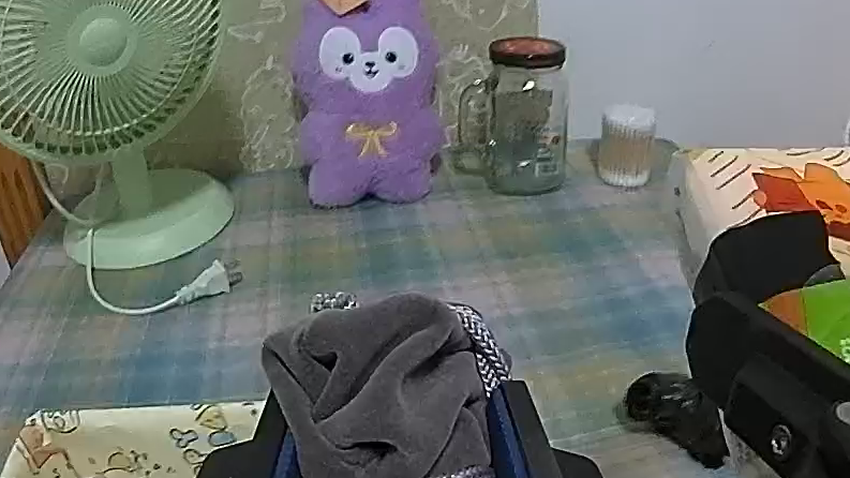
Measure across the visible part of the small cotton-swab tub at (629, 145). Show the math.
Physical size: about 8.5 cm
Edges: (621, 188), (633, 104)
Size in pixels = sqrt((633 - 621)^2 + (188 - 104)^2) = 85 px
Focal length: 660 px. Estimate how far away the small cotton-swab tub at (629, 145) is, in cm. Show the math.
Depth = focal length * physical size / size in pixels = 660 * 8.5 / 85 = 66.0 cm
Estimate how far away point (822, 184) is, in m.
0.12
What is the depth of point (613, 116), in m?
0.62
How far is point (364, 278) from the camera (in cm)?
52.1
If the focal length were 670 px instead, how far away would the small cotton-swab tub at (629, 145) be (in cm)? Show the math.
Depth = focal length * physical size / size in pixels = 670 * 8.5 / 85 = 67.0 cm
